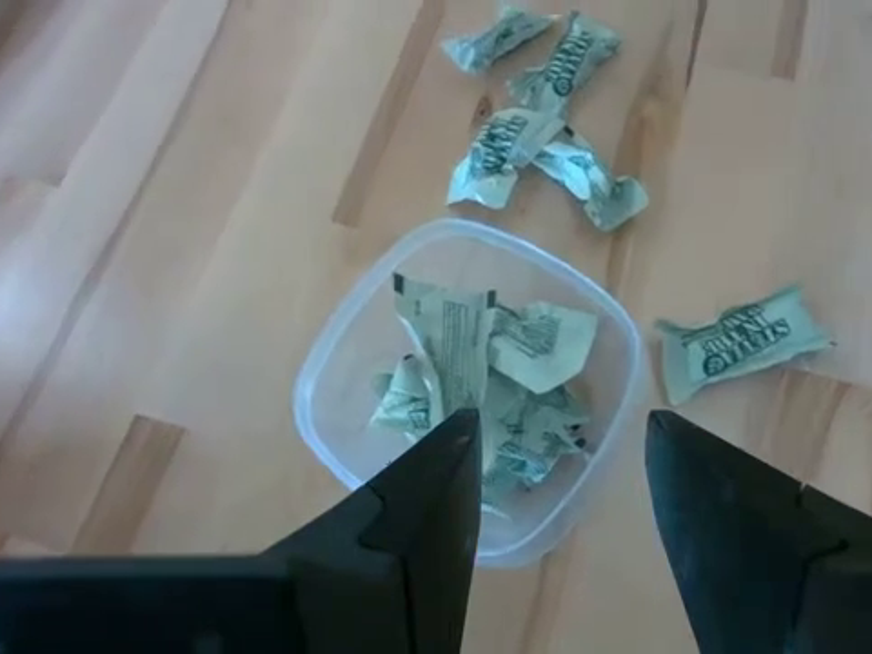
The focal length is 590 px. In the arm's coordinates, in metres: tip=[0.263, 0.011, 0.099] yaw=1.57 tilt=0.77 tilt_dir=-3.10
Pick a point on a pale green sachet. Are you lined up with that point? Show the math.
Pale green sachet: at (763, 333)
Going straight down, the gripper lands at: (557, 505)
Offset right in the picture ~ 0.075 m
Offset up in the picture ~ 0.056 m
Picture right, in the arm's axes = (cos(yaw), sin(yaw)) = (cos(1.57), sin(1.57)) = (0.001, 1.000)
Picture up, in the arm's axes = (-sin(yaw), cos(yaw)) = (-1.000, 0.001)
Move = offset right * picture right + offset up * picture up = 0.075 * (0.001, 1.000) + 0.056 * (-1.000, 0.001) = (-0.056, 0.075) m
New position = tip + move = (0.263, 0.011) + (-0.056, 0.075) = (0.207, 0.086) m
Distance to move = sqrt((-0.056)**2 + 0.075**2) = 0.094 m
Lined up (within 0.02 m)? 0.094 >= 0.02, so no
